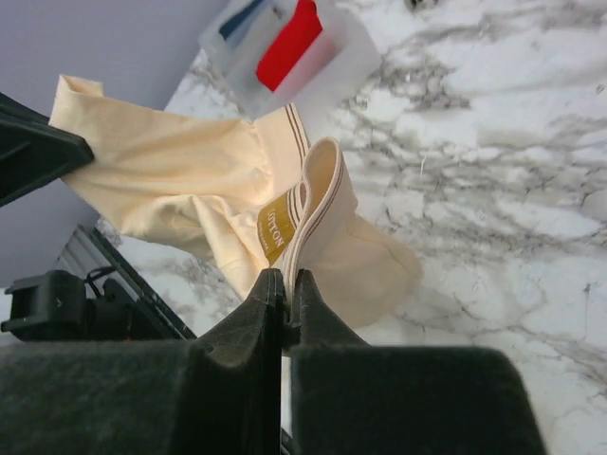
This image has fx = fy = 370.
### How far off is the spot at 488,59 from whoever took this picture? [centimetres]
38.7cm

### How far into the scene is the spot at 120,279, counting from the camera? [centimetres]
59.0cm

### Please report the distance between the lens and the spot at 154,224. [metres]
0.240m

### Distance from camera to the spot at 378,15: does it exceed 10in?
yes

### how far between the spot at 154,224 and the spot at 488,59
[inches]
14.6in

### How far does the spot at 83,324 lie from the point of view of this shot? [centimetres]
46.0cm

